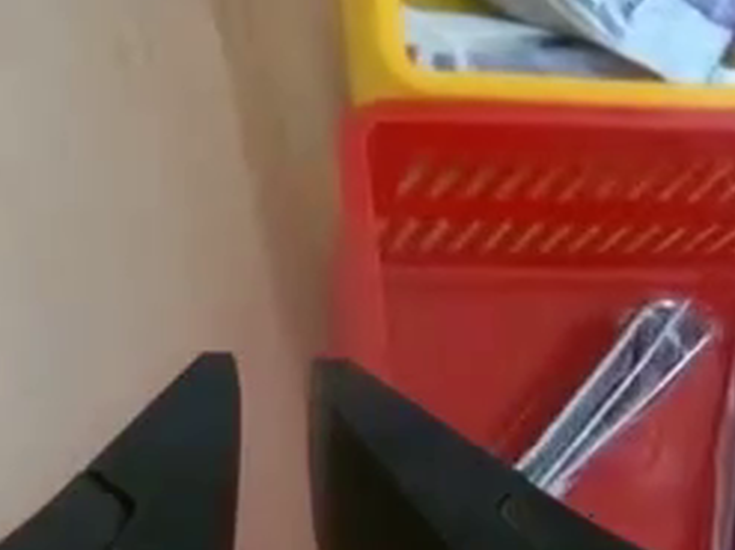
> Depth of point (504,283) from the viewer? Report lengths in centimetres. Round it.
It's 23 cm away.
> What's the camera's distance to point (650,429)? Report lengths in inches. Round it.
That's 9 in.
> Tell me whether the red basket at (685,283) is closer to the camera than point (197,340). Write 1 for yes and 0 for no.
0
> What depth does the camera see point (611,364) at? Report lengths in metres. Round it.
I'd estimate 0.21 m.
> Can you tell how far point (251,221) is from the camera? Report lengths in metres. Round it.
Approximately 0.21 m.
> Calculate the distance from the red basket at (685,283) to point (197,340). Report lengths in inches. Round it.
Close to 5 in.
